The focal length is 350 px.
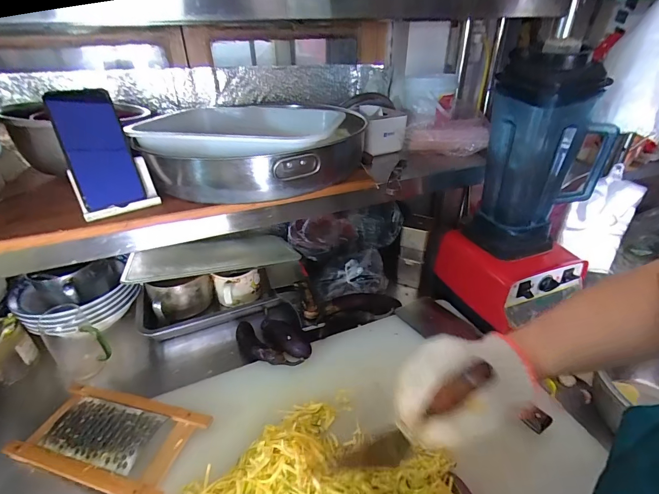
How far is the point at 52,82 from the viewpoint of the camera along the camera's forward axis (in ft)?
2.266

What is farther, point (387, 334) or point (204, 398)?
point (387, 334)

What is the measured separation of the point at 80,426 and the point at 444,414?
542 mm

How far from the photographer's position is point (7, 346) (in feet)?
2.015

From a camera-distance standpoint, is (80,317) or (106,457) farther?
(80,317)

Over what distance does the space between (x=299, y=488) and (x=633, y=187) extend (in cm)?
74.6

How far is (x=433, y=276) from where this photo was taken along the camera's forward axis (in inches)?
30.78

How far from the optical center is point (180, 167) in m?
0.492

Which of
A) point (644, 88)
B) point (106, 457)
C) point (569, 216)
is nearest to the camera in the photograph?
point (106, 457)

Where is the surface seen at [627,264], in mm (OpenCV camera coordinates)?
(742, 43, 860)

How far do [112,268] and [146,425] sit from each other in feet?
1.263

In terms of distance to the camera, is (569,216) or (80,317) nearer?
(80,317)

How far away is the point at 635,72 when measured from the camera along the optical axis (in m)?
0.541

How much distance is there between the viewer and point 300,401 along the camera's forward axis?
1.817ft

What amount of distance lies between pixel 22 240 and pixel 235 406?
37.5 cm

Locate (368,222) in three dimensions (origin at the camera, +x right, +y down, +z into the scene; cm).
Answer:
(10.0, -6.3, 88.2)

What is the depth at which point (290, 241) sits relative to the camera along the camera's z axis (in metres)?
0.901

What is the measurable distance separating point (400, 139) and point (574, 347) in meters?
0.534

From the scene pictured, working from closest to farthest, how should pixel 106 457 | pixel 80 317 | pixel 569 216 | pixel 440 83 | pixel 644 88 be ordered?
pixel 106 457 < pixel 644 88 < pixel 80 317 < pixel 569 216 < pixel 440 83

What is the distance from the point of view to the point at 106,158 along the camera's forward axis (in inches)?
19.30

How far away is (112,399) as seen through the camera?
563mm

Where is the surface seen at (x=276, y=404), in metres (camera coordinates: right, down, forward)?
(-0.086, 0.253, 0.553)

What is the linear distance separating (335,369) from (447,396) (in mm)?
350
